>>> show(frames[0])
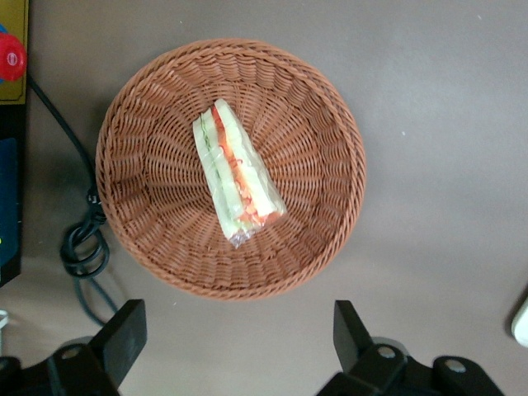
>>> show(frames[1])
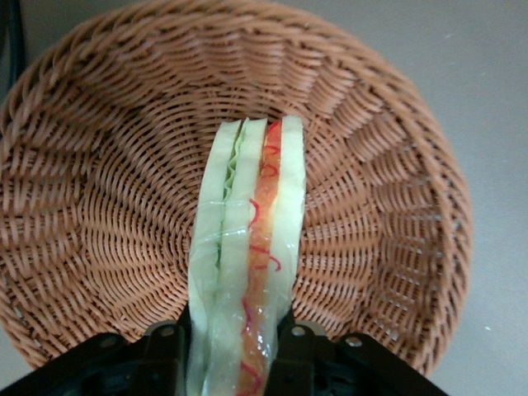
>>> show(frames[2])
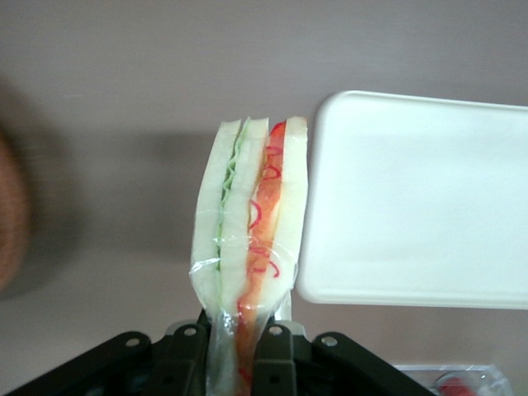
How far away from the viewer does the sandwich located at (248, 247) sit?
The camera is 0.133 m from the sandwich located at (248, 247).
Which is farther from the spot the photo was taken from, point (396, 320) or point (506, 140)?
I'd go with point (396, 320).
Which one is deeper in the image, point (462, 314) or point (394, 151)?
The more distant is point (462, 314).
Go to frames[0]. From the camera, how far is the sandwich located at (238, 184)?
Roughly 0.290 m from the viewpoint.
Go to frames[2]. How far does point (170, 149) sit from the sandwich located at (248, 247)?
Estimated: 0.262 m.
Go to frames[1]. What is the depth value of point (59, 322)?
Its depth is about 0.226 m.
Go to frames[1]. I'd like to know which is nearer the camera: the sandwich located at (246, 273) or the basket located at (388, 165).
Looks like the sandwich.
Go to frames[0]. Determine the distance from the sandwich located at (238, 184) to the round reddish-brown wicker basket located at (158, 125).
About 0.148 m apart.
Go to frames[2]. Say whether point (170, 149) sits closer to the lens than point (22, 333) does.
Yes
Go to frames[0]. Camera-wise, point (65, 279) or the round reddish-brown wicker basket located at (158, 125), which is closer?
That would be the round reddish-brown wicker basket located at (158, 125).
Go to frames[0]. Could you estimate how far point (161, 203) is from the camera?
I'd estimate 0.400 m.
